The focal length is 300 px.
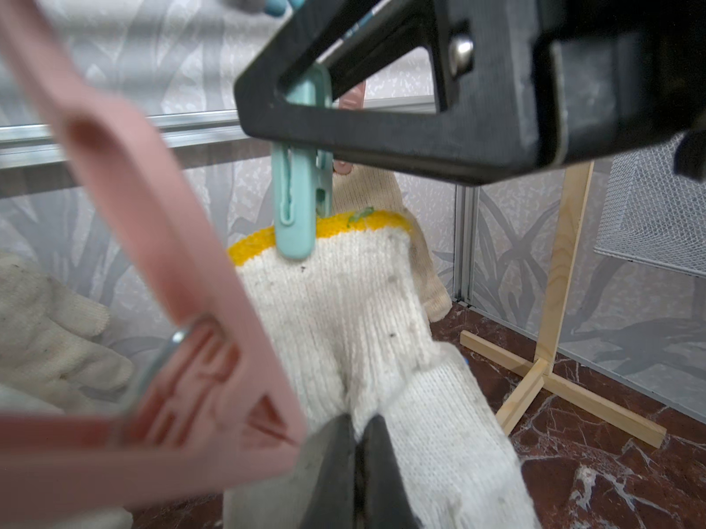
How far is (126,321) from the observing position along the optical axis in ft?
1.18

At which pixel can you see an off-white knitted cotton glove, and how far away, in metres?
(353, 320), 0.099 metres

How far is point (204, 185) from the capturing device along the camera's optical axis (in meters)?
0.37

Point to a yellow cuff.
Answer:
(375,223)

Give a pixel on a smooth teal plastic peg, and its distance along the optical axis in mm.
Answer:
(295,201), 95 mm

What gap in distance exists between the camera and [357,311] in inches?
3.91

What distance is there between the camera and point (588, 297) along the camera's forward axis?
509mm

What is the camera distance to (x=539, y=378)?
1.359 feet

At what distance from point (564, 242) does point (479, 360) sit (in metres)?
0.24

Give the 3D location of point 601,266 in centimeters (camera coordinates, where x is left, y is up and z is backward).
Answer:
(-41.4, -0.4, -48.0)

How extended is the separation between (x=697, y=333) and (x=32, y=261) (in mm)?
815

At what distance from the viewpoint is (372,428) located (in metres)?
0.09

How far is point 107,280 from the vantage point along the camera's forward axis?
13.37 inches

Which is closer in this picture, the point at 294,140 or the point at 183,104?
the point at 294,140

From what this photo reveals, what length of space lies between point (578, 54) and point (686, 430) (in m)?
0.55

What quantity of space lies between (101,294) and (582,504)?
56.8 cm

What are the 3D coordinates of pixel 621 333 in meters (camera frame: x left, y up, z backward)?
(-0.450, -0.108, -0.482)

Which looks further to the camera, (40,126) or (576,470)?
(576,470)

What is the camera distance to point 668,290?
418 millimetres
